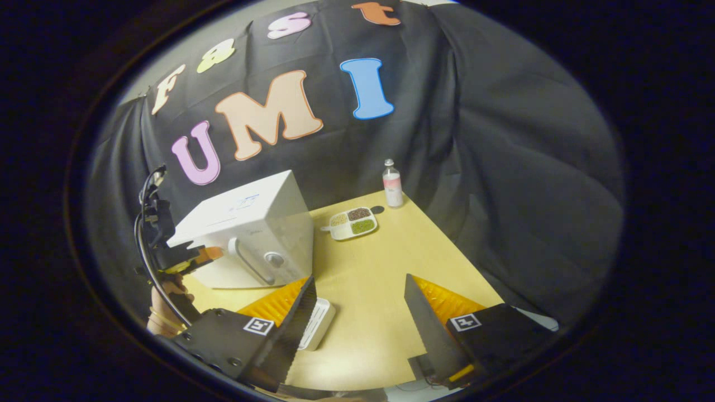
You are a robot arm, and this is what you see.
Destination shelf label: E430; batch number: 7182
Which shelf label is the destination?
Shelf label E430
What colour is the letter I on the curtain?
The letter I is blue.
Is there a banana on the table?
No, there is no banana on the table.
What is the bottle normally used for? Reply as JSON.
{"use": "holding liquid"}
Judge whether the surface at (376, 130) lies more than 90 centimeters away from the camera. Format: JSON
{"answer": false}
In this picture, how far from the camera is the divided food tray @ (352, 221) (cm)? Format: JSON
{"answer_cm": 62.3}
Guess how far the surface at (338, 139) is from the lens. In cm, please. Format: JSON
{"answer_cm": 63.4}
